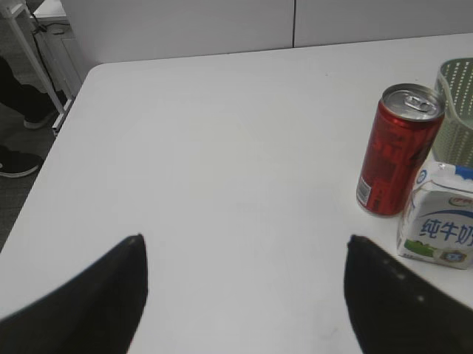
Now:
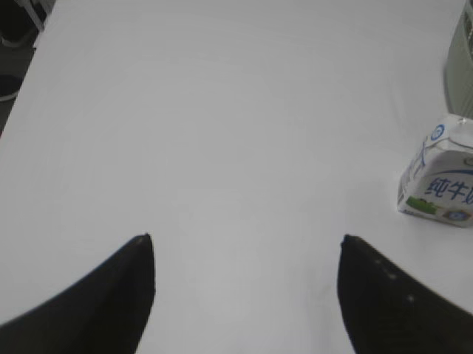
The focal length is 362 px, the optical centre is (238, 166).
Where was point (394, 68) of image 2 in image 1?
hidden
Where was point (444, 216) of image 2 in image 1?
[442, 258]
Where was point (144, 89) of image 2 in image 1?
[159, 153]
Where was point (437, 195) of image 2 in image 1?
[431, 236]
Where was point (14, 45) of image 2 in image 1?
[35, 126]
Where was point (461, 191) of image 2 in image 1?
[453, 231]
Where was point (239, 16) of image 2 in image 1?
[243, 91]
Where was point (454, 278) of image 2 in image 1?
hidden
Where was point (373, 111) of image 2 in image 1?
hidden
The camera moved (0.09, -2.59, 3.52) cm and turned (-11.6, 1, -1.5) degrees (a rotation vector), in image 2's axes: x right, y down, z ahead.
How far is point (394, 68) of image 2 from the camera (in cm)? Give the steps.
Same point in image 1: hidden, so can't triangulate
Depth ≈ 47.8 cm
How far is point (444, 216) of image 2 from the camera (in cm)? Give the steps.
Same point in image 1: (442, 258)
Lens distortion: small
With the camera's turn undone = (442, 258) rotated by (11.6, -1, 1.5) degrees = (426, 187)
Disparity in y = 187 − 216 = -29 px
Pixels from centre = 187 − 166 = 21 px
Depth = (focal length × move down − pixels from centre × move ahead) / disparity = (362 × (-2.59) − 21 × 3.52) / (-29) = (-937.58 − 73.92) / (-29) = -1011.5 / (-29) = 34.9 cm
